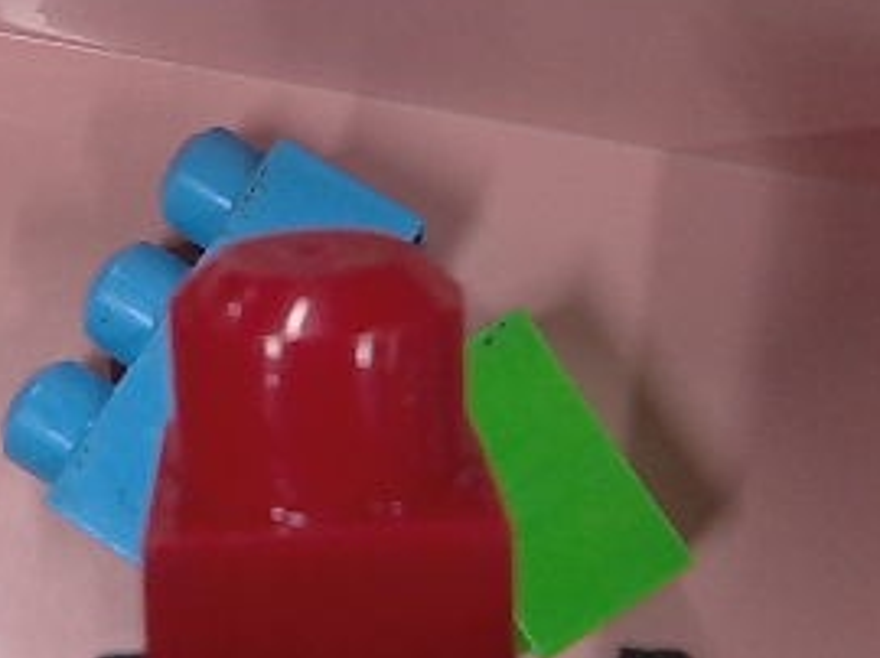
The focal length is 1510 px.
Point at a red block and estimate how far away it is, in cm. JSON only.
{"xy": [330, 640], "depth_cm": 13.0}
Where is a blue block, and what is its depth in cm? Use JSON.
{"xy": [86, 434], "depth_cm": 32.2}
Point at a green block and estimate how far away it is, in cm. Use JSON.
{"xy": [591, 535], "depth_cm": 30.9}
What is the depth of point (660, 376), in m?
0.347
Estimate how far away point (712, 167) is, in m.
0.356
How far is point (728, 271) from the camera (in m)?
0.350
